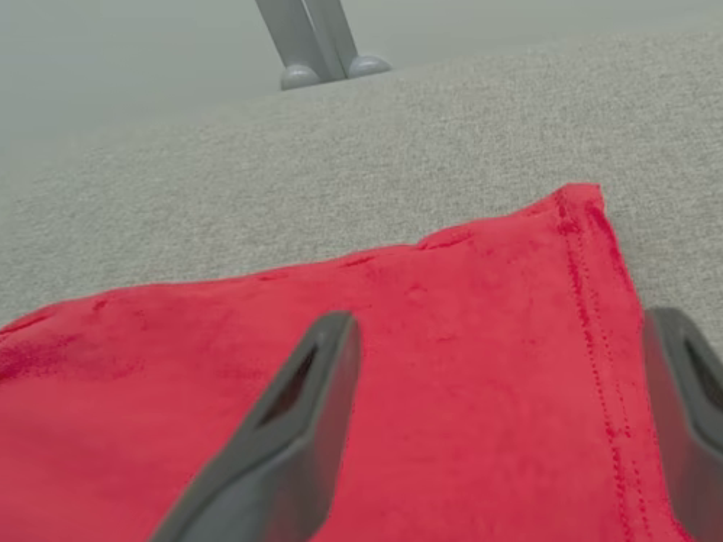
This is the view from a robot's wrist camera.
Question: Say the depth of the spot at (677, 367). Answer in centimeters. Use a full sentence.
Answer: The distance between the lens and the spot at (677, 367) is 8.7 centimeters.

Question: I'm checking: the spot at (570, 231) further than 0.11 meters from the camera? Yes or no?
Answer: yes

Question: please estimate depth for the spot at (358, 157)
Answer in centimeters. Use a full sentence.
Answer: The z-distance from the camera to the spot at (358, 157) is 31.1 centimeters.

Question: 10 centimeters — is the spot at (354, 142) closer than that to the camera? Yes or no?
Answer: no

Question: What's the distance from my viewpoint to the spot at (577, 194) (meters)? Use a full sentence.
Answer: Relative to the camera, the spot at (577, 194) sits at a depth of 0.225 meters.

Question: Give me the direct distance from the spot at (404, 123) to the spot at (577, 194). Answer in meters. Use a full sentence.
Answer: From the spot at (404, 123) to the spot at (577, 194) it is 0.120 meters.

